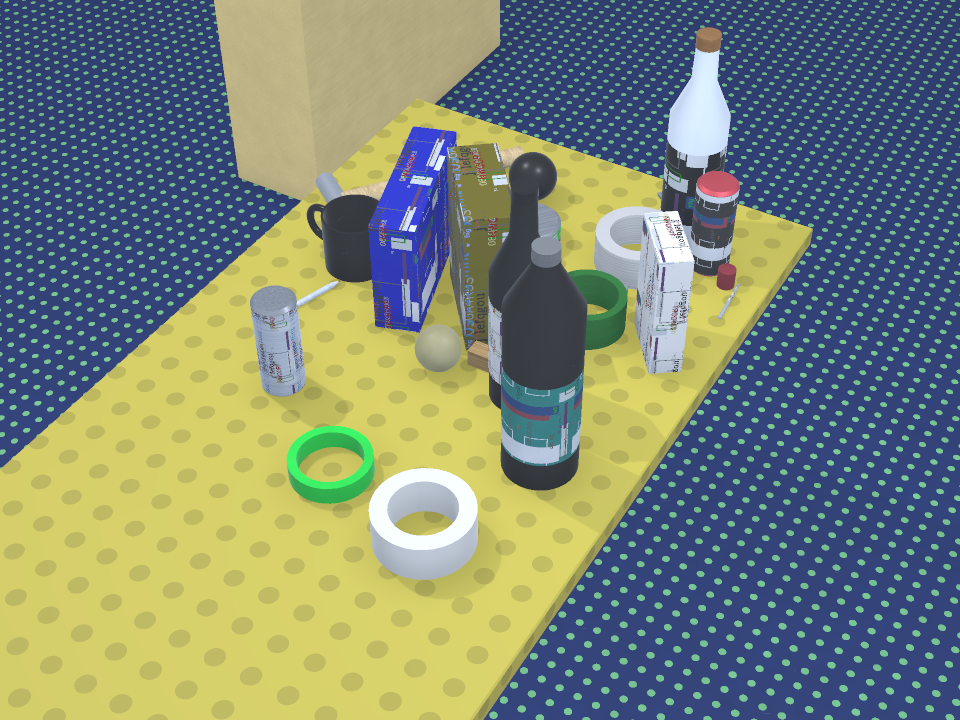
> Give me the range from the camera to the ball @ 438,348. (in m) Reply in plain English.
The ball @ 438,348 sits about 1.76 meters away.
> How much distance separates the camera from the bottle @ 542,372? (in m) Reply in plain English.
That's 1.53 meters.
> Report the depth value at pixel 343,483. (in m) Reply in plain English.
Approximately 1.63 meters.
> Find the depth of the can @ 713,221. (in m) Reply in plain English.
I'd say 1.86 meters.
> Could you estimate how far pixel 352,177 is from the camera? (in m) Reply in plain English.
About 2.09 meters.
